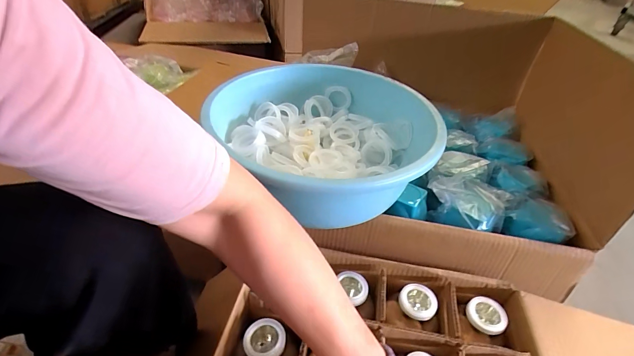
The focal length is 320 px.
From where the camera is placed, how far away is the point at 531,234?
0.545 meters

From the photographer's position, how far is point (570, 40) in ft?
2.516

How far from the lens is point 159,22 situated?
1.097 metres

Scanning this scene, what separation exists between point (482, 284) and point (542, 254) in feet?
0.341

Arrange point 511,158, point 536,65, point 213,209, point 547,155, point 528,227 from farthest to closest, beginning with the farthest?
point 547,155 > point 536,65 > point 511,158 > point 528,227 > point 213,209

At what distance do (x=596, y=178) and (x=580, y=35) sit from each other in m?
0.533

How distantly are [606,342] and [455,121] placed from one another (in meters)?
0.508

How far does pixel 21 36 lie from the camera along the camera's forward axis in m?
0.147

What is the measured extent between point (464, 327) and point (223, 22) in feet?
3.550

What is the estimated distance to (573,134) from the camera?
3.220ft

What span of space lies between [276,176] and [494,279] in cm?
39.8

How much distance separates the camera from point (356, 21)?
886mm

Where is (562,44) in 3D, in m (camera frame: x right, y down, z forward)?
(0.592, -0.322, 0.774)

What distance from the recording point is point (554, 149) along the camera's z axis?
1.027m

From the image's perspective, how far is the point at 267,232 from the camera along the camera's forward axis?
0.912 feet

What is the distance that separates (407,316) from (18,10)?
1.697ft

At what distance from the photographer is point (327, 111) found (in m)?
0.660

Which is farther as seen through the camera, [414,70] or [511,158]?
[414,70]

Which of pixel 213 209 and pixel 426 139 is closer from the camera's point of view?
pixel 213 209

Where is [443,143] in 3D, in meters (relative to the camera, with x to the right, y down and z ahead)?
(0.180, -0.049, 0.458)

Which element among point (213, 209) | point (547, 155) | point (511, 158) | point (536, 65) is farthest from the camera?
point (547, 155)

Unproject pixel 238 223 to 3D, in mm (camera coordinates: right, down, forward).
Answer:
(-68, 39, 280)

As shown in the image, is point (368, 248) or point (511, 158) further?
point (511, 158)
